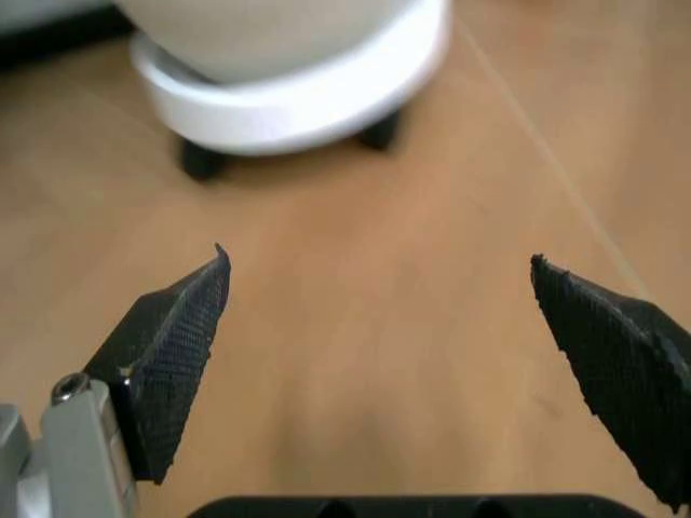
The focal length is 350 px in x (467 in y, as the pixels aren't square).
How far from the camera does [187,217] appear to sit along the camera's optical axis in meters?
0.429

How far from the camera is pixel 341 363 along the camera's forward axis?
0.302 m

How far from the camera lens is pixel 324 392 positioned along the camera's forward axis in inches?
11.49

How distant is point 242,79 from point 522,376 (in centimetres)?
33.0

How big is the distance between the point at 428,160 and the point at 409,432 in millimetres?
245

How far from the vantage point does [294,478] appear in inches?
10.27

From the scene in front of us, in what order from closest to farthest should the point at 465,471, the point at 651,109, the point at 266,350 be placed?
the point at 465,471 → the point at 266,350 → the point at 651,109

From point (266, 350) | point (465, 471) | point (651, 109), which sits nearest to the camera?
point (465, 471)

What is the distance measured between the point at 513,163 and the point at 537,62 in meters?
0.174

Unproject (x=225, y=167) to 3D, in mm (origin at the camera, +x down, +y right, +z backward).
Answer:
(-94, -161, -469)

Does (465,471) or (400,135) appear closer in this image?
(465,471)

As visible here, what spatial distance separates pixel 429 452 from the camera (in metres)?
0.256

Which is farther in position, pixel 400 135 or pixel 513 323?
pixel 400 135

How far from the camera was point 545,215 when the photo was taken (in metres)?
0.350

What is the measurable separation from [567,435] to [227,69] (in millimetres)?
379

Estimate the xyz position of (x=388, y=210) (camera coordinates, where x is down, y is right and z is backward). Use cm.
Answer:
(-4.1, 4.8, -38.4)

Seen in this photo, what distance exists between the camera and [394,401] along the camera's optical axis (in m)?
0.279

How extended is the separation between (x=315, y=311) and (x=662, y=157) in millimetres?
381

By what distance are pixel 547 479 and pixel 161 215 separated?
45.1 centimetres

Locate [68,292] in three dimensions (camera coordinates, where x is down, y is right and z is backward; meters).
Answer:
(0.028, -0.318, -0.396)

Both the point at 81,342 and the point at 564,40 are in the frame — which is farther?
the point at 564,40

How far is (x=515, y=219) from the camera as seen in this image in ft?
1.156

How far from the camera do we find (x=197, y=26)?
319 millimetres
